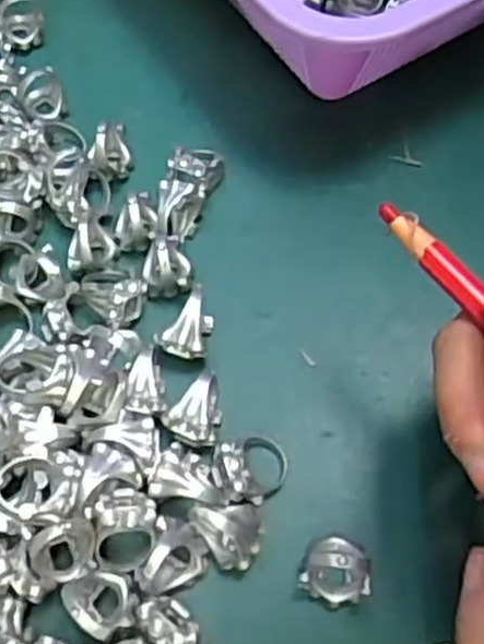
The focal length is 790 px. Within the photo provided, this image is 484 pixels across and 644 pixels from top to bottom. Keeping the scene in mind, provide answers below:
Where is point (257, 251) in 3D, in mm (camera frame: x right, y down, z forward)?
(6, -30, 323)

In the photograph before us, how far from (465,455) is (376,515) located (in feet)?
0.259

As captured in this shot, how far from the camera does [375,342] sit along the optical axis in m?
0.309

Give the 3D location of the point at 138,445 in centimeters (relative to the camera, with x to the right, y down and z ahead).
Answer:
(-3.6, 4.1, 27.3)

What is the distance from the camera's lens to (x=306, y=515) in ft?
0.928

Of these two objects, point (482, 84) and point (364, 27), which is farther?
point (482, 84)

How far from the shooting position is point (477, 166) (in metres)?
0.340

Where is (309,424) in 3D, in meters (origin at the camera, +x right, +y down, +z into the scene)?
(0.024, 0.036, 0.297)

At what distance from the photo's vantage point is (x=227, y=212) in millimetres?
328

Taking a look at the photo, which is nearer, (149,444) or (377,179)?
(149,444)

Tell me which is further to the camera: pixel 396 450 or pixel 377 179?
pixel 377 179

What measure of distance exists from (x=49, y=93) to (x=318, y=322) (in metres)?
0.161

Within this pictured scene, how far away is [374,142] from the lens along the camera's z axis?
0.343 m

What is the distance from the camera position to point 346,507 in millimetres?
284

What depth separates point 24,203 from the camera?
0.308 metres

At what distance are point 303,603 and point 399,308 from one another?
0.114 m

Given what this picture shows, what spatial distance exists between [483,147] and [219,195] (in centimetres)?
11.6

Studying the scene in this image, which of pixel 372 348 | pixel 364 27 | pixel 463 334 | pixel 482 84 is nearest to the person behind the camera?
pixel 463 334

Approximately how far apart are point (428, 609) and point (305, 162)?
177mm

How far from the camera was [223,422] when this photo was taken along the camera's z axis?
0.293m

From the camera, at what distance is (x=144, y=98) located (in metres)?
0.356

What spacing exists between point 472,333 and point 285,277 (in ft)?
0.352

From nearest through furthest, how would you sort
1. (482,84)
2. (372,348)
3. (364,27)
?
(364,27) < (372,348) < (482,84)
